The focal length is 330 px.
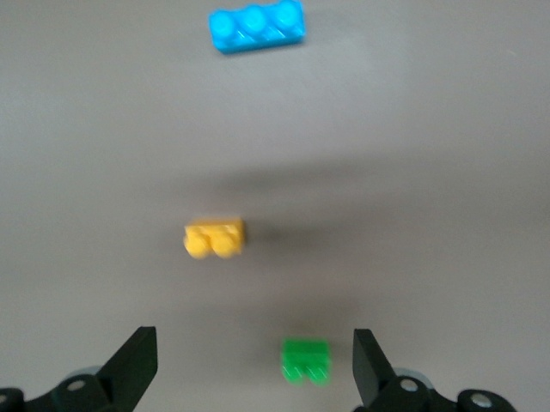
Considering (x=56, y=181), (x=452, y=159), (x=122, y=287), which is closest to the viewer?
(x=452, y=159)

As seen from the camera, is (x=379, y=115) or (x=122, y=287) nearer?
(x=379, y=115)

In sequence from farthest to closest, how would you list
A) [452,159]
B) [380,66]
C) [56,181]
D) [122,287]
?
1. [122,287]
2. [56,181]
3. [452,159]
4. [380,66]

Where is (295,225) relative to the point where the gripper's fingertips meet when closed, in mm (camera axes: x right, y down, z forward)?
(33, -42, 263)

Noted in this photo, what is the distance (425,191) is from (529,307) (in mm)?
224

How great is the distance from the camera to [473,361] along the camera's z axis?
47.3 centimetres

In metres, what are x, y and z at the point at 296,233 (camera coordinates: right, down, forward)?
(0.025, 0.031, 0.431)

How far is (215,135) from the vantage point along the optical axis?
15.77 inches

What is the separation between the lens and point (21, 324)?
0.485m

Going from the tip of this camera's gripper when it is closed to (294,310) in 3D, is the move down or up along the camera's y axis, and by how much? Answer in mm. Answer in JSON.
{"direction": "down", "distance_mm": 77}

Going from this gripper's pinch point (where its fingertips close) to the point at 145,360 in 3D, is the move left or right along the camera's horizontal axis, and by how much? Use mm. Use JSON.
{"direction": "left", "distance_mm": 45}

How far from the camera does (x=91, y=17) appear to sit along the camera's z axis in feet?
1.213

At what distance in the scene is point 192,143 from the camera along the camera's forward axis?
1.326ft

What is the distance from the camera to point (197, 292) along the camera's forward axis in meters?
0.460

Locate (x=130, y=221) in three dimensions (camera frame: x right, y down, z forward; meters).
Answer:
(-0.193, 0.016, 0.435)

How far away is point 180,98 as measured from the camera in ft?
1.279

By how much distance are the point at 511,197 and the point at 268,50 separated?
1.123 ft

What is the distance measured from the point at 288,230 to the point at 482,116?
10.44 inches

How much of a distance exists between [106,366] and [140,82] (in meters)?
0.353

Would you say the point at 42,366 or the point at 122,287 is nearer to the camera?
the point at 122,287

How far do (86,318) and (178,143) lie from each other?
0.295 metres

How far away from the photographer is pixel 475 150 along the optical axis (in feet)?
1.288

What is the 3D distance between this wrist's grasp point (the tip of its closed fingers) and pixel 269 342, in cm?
33.8

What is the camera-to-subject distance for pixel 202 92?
387 millimetres

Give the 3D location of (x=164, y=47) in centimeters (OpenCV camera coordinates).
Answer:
(-12.8, -18.4, 37.5)

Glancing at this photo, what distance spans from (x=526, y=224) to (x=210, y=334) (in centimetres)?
44.4
